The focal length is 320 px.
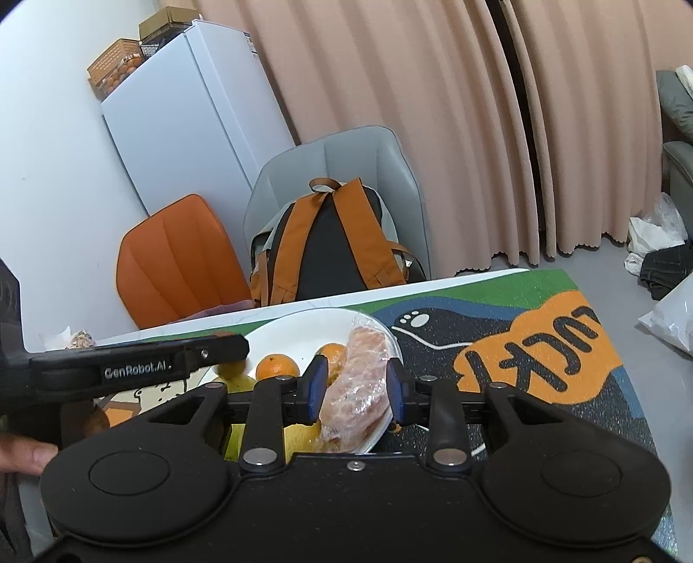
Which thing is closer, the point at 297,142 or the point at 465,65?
the point at 465,65

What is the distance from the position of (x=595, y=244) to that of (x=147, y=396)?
1.851 m

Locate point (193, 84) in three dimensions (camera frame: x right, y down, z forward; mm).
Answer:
(-518, -641, 788)

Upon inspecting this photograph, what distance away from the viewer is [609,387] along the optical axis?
0.182m

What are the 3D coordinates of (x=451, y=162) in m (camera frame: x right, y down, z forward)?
(0.407, -0.527, 1.271)

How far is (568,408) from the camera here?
188 millimetres

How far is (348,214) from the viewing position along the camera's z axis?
0.635 m

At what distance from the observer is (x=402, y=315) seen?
1.131 feet

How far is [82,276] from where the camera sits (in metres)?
0.786

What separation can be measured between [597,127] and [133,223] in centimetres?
200.2

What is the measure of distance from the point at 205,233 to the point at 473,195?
110.2cm

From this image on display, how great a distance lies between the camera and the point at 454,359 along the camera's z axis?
0.889ft

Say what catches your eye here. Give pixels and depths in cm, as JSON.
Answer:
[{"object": "white fridge", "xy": [186, 130], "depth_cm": 87.9}, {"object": "orange chair", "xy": [173, 260], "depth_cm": 100.8}, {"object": "plate", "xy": [303, 325], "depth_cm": 33.1}]

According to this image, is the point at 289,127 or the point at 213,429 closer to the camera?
the point at 213,429

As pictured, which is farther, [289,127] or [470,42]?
[289,127]

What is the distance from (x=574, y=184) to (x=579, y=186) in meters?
0.032

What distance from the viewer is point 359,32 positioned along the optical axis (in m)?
1.014

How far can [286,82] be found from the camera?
3.820ft
